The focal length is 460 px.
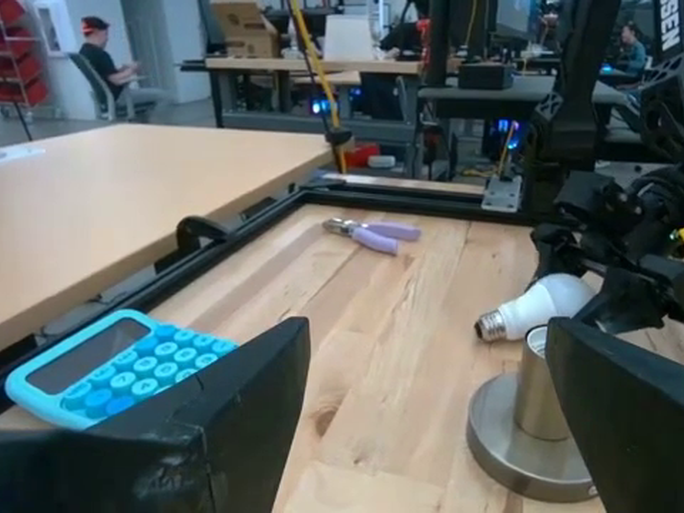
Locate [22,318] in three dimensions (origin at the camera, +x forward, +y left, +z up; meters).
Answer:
(0.462, 0.297, -0.058)

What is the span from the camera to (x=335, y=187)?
78.6cm

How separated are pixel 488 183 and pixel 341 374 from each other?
1.767ft

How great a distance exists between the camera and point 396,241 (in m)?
0.576

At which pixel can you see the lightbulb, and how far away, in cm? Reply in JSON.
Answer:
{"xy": [537, 305], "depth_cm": 38.7}

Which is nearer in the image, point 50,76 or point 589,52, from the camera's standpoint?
point 589,52

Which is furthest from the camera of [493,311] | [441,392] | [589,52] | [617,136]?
[617,136]

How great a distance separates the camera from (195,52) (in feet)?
18.959

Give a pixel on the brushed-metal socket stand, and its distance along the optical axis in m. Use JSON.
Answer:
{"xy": [537, 421], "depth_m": 0.273}

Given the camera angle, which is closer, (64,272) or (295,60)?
(64,272)

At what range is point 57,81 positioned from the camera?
518.7cm

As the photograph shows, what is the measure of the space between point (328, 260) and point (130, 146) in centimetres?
84.5

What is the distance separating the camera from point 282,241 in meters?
0.627

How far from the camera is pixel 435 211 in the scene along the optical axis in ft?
2.276

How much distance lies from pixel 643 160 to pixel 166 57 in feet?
19.499

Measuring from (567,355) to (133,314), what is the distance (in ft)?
1.320

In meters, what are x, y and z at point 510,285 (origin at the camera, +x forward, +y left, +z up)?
(0.489, -0.185, -0.032)

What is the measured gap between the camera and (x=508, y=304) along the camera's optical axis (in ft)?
1.318

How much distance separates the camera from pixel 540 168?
602 millimetres
